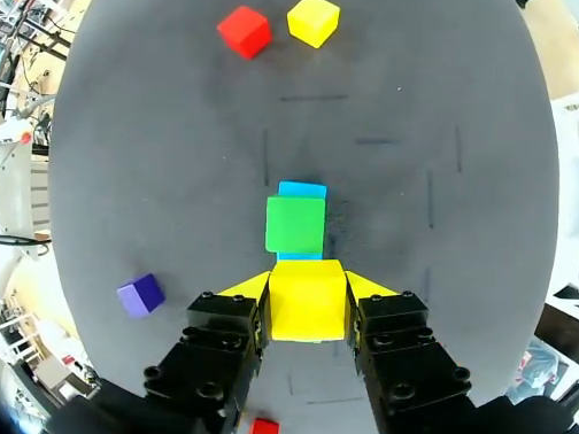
To crop this photo so the purple cube seen at (141, 295) is cut out but the yellow cube seen at (313, 17) stays in, which side should be trimmed: right or left?
Answer: left
Suppose a calibration error shifted a marker from the purple cube seen at (141, 295) to the red cube seen at (244, 29). In which direction is the shift, right or left?
Answer: right
After a quarter turn clockwise of the image, which of the green cube seen at (294, 218) or the red cube seen at (244, 29) lies closer to the right edge?
Answer: the red cube
